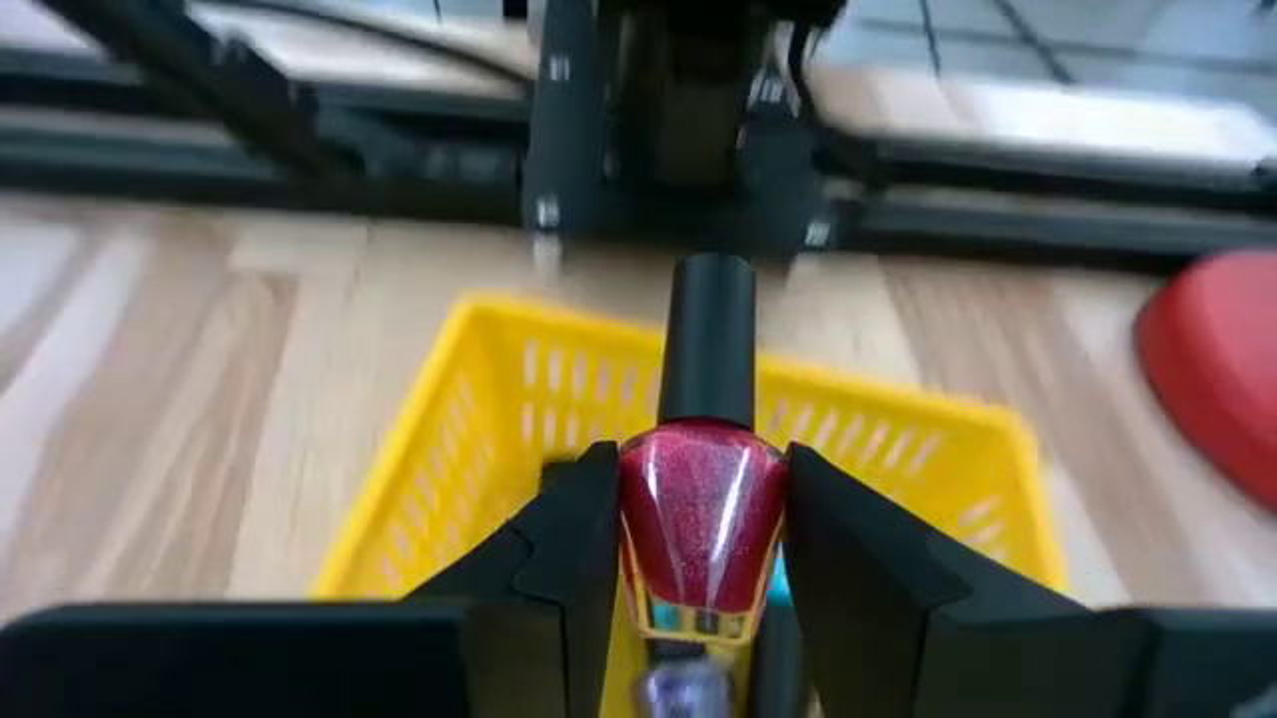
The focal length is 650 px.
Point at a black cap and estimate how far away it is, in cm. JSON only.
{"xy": [707, 375], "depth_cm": 10.3}
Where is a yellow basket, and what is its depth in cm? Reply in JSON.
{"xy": [539, 379], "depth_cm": 18.4}
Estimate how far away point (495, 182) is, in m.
0.255
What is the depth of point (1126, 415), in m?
0.251
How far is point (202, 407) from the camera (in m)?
0.206
